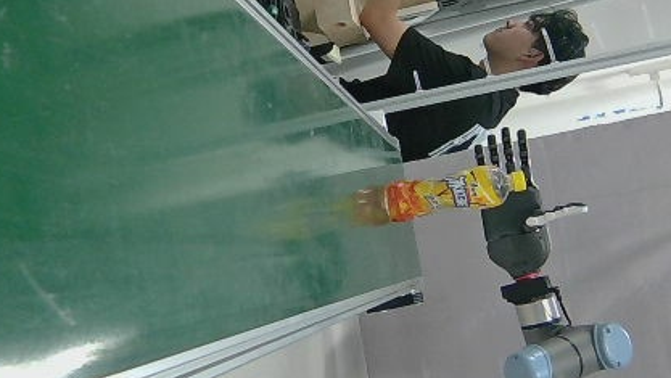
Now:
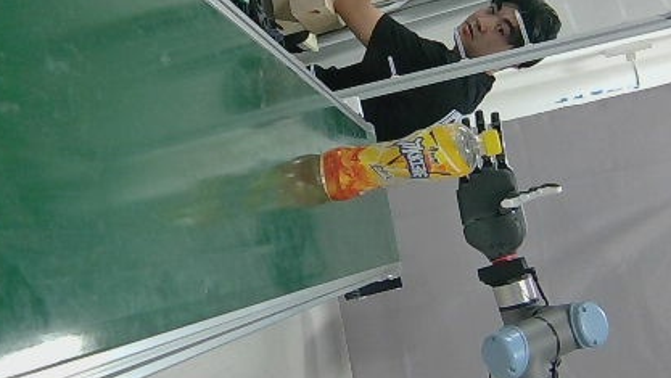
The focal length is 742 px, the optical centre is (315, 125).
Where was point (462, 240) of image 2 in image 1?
[486, 257]
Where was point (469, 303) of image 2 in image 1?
[489, 320]
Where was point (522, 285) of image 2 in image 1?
[545, 304]
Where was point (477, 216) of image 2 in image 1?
[501, 233]
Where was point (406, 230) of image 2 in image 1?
[427, 245]
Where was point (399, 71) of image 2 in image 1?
[424, 85]
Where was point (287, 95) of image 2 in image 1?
[314, 107]
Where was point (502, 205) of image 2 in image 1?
[527, 223]
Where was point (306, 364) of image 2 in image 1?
[326, 376]
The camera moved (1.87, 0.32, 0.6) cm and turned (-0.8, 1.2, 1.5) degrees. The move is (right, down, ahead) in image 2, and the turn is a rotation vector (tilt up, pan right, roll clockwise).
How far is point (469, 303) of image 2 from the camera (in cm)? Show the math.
Same point in image 1: (489, 320)
Lens distortion: small
Without the rotation = (489, 320) rotated by (0.8, -1.2, -1.5) degrees = (477, 304)
Parallax in x = 477 - 469 = 8 px, too small to triangulate
Depth ≈ 167.8 cm
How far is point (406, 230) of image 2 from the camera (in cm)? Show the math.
Same point in image 1: (427, 245)
Lens distortion: small
Without the rotation = (427, 245) rotated by (0.8, -1.2, -1.5) degrees = (414, 231)
Parallax in x = 414 - 406 = 8 px, too small to triangulate
Depth ≈ 172.9 cm
